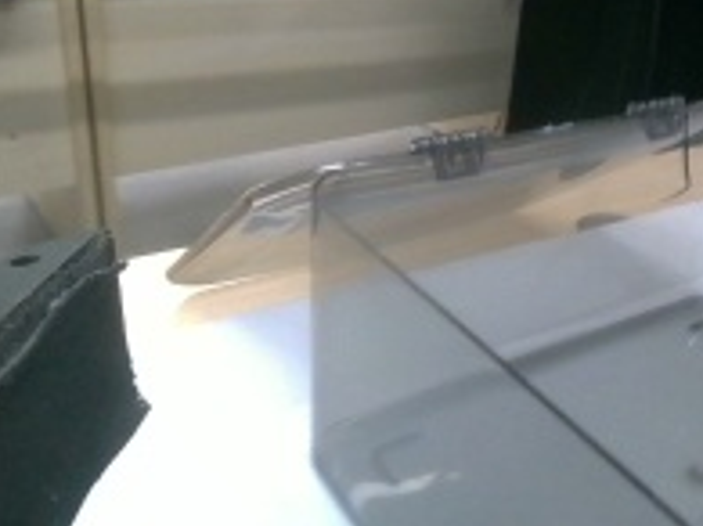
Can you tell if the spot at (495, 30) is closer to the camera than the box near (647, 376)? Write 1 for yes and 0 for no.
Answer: 0
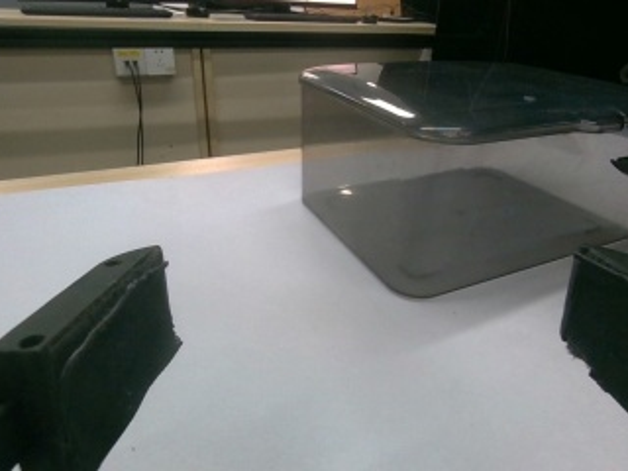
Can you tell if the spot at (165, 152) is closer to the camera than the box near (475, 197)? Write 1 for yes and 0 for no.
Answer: 0
